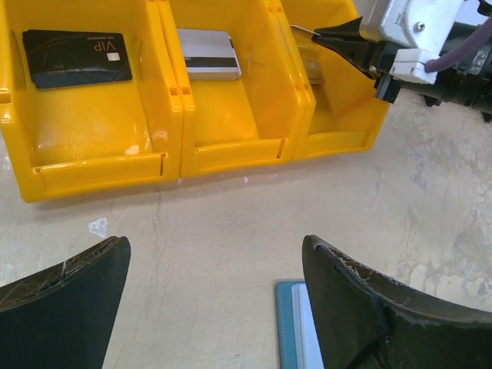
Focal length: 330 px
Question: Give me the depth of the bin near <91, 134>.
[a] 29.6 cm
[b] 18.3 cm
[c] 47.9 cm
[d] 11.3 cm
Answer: a

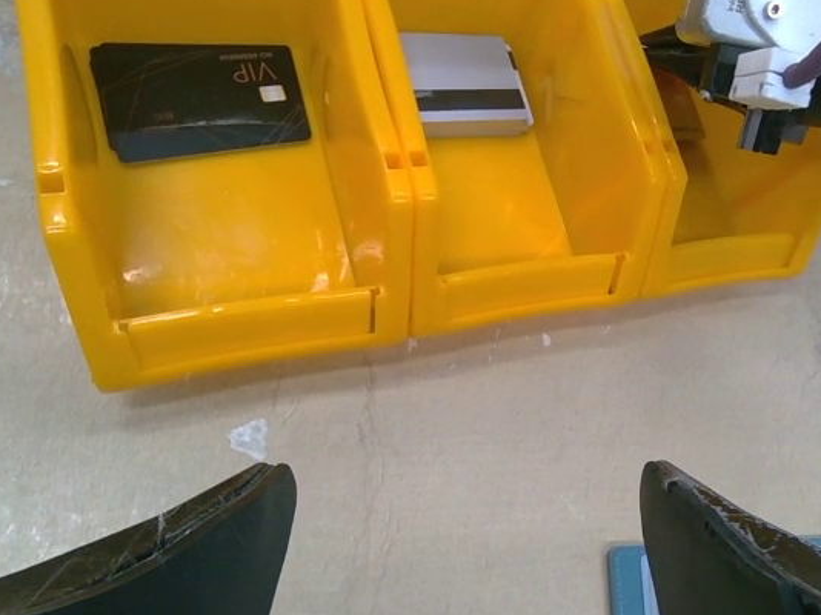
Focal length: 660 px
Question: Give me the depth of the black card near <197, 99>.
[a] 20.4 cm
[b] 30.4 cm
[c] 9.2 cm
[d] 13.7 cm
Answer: b

